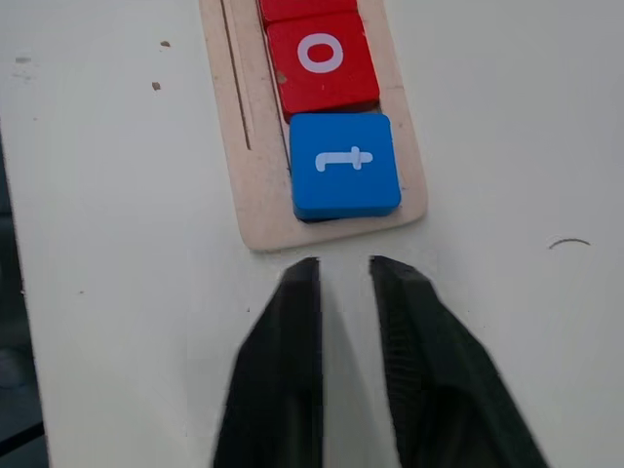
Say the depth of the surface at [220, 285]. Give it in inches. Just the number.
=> 4.9
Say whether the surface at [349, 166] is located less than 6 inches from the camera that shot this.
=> Yes
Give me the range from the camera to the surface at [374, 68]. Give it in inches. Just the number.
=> 5.2
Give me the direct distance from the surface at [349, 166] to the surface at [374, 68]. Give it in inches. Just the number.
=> 1.6
